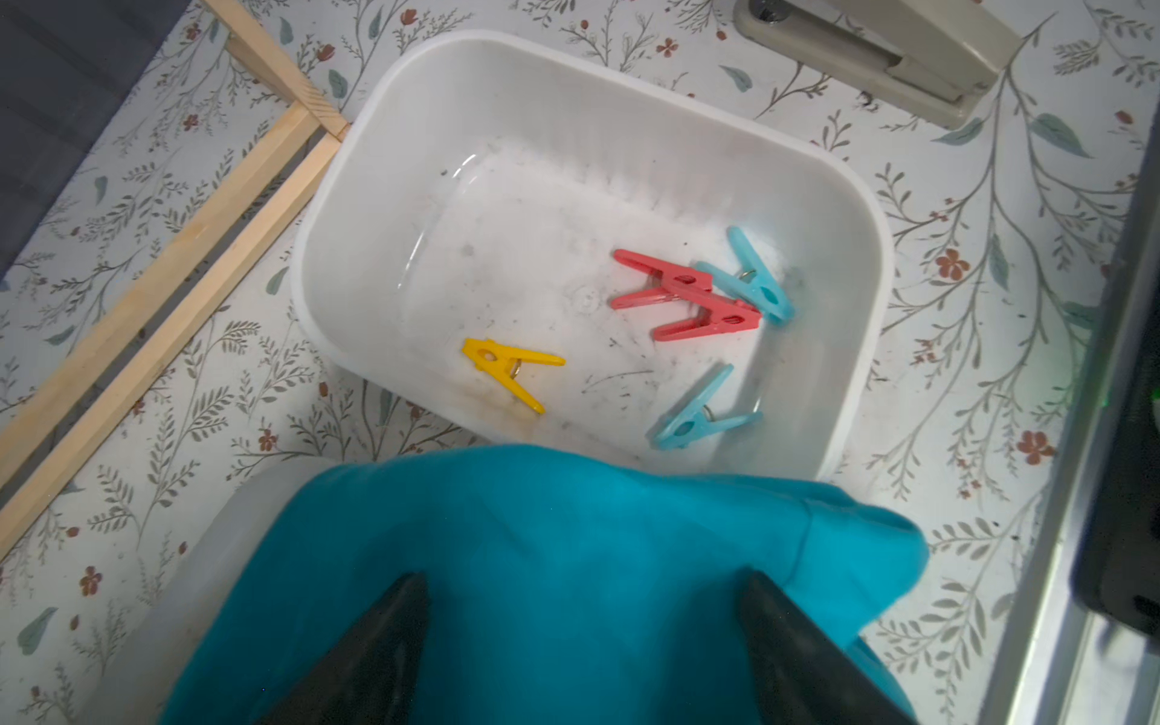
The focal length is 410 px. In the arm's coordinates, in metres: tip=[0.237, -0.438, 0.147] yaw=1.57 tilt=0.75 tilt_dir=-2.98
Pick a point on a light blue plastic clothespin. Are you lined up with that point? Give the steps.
Light blue plastic clothespin: at (690, 424)
Where the gripper would land, going straight down: (617, 530)
Gap right in the image ≈ 0.041 m
Gap up in the image ≈ 0.051 m
Image right, in the arm's axes = (cos(yaw), sin(yaw)) = (cos(1.57), sin(1.57)) = (0.001, 1.000)
Image up, in the arm's axes = (-sin(yaw), cos(yaw)) = (-1.000, 0.001)
Move = gap right * image right + gap up * image up = 0.041 * (0.001, 1.000) + 0.051 * (-1.000, 0.001) = (-0.051, 0.041) m
Goal = tip + move = (0.237, -0.438) + (-0.051, 0.041) = (0.186, -0.397) m
Length of the move = sqrt((-0.051)^2 + 0.041^2) = 0.065 m
Lined up (within 0.02 m)? 0.065 >= 0.02, so no
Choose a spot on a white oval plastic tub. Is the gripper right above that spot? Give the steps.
White oval plastic tub: at (517, 159)
Where the gripper would land, going straight down: (617, 530)
Gap right in the image ≈ -0.055 m
Gap up in the image ≈ 0.207 m
Image right, in the arm's axes = (cos(yaw), sin(yaw)) = (cos(1.57), sin(1.57)) = (0.001, 1.000)
Image up, in the arm's axes = (-sin(yaw), cos(yaw)) = (-1.000, 0.001)
Move = gap right * image right + gap up * image up = -0.055 * (0.001, 1.000) + 0.207 * (-1.000, 0.001) = (-0.207, -0.055) m
Goal = tip + move = (0.237, -0.438) + (-0.207, -0.055) = (0.030, -0.493) m
Length of the move = sqrt((-0.207)^2 + (-0.055)^2) = 0.214 m
Lined up (within 0.02 m)? 0.214 >= 0.02, so no
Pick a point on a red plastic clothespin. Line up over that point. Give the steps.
Red plastic clothespin: at (683, 278)
Where the gripper would land, going straight down: (617, 530)
Gap right in the image ≈ 0.041 m
Gap up in the image ≈ 0.125 m
Image right, in the arm's axes = (cos(yaw), sin(yaw)) = (cos(1.57), sin(1.57)) = (0.001, 1.000)
Image up, in the arm's axes = (-sin(yaw), cos(yaw)) = (-1.000, 0.001)
Move = gap right * image right + gap up * image up = 0.041 * (0.001, 1.000) + 0.125 * (-1.000, 0.001) = (-0.125, 0.041) m
Goal = tip + move = (0.237, -0.438) + (-0.125, 0.041) = (0.112, -0.397) m
Length of the move = sqrt((-0.125)^2 + 0.041^2) = 0.132 m
Lined up already (within 0.02 m)? 0.132 >= 0.02, so no
